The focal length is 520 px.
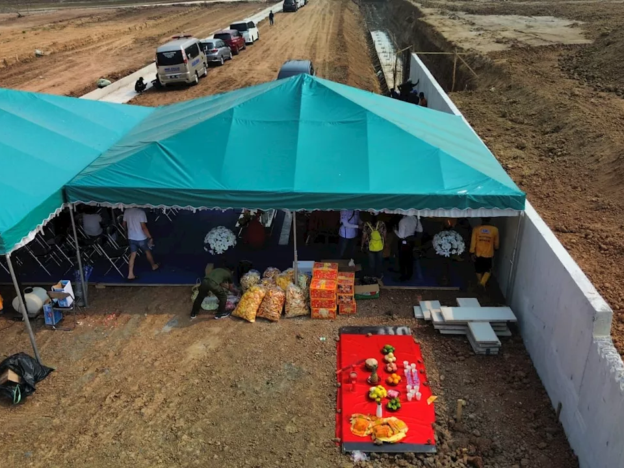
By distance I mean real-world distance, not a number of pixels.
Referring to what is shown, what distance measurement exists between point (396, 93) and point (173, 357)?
1432cm

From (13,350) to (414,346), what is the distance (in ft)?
19.7

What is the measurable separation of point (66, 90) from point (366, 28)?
3659 cm

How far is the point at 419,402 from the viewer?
667cm

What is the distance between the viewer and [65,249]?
10390mm

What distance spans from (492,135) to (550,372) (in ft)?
36.9

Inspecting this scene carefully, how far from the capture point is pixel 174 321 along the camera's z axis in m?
8.52

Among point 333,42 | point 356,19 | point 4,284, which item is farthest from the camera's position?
point 356,19

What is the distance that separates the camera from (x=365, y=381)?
7.02m

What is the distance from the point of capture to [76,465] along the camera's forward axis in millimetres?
5967

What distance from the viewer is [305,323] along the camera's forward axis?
840 centimetres

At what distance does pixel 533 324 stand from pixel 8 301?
8.72 metres

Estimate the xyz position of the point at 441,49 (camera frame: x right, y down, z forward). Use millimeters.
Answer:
(7663, -10979, 30798)

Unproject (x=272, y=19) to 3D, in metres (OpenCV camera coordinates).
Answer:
(-3.88, -20.79, 50.55)

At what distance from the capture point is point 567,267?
636cm

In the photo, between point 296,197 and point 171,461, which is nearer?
point 171,461

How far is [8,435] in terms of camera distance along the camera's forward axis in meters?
6.38

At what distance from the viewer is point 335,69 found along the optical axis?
2960 centimetres

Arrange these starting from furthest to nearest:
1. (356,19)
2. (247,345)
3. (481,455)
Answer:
(356,19) → (247,345) → (481,455)

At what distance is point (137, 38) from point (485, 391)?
43939 millimetres

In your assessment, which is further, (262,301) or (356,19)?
(356,19)

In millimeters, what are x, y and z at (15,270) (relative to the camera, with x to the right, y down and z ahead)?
(-5749, 700, 10151)

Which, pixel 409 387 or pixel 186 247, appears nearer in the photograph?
pixel 409 387
